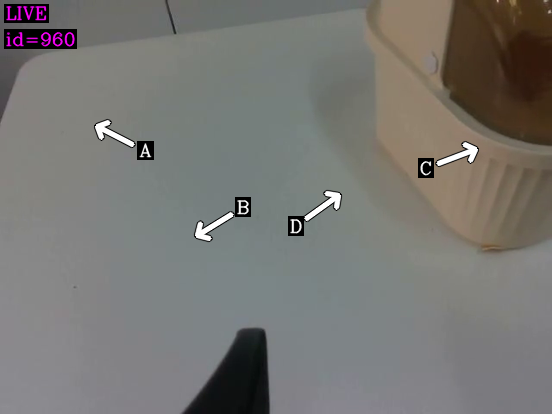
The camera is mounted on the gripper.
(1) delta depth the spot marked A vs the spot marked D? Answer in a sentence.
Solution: It's 110mm farther away.
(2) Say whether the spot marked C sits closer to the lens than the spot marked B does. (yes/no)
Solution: yes
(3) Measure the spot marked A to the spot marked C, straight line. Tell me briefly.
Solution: About 432mm.
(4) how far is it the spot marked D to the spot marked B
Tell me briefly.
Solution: Estimated: 140mm.
